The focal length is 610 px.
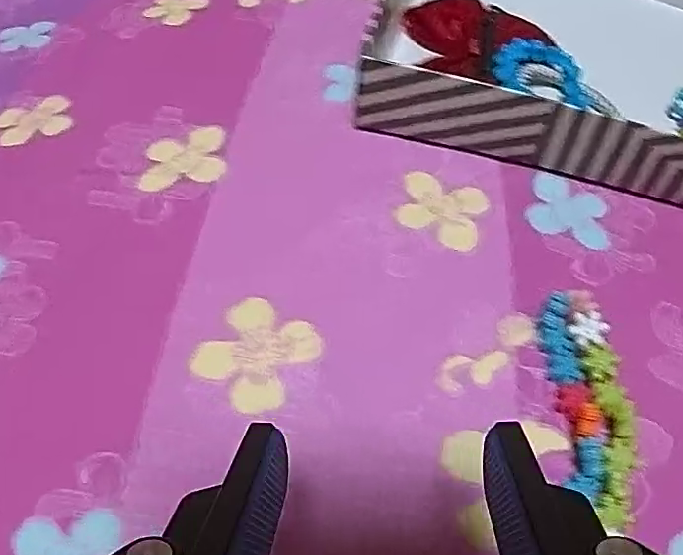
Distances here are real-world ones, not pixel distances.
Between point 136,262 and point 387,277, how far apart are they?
0.295 feet

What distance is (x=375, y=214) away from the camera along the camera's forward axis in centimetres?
22.7

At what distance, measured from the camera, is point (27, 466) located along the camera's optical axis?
16.3 cm

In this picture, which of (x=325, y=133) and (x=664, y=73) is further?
(x=664, y=73)

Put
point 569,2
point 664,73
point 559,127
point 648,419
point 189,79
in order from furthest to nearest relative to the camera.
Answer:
point 569,2, point 664,73, point 189,79, point 559,127, point 648,419

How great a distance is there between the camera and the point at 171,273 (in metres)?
0.208

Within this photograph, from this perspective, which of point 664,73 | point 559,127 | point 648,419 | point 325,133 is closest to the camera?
point 648,419

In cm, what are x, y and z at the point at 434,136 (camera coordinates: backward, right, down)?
(-24.6, 3.8, -5.9)

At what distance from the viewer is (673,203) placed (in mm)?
236

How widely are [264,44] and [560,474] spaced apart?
242mm

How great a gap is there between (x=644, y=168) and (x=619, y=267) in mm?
46

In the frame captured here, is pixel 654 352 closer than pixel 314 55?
Yes

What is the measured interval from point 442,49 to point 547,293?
5.69 inches

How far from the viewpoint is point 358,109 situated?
0.244 m

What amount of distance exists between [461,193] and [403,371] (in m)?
0.083

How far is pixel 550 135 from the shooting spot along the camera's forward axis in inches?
8.95

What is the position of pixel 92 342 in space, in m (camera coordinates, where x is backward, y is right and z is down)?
(-0.191, -0.084, 0.021)

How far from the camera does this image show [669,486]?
0.165 m

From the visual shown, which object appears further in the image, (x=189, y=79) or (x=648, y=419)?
(x=189, y=79)

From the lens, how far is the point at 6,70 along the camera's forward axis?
283 mm

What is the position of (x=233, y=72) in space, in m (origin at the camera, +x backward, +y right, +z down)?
(-0.278, -0.053, -0.098)

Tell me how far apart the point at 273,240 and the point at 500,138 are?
10.0cm

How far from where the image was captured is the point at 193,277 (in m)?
0.207
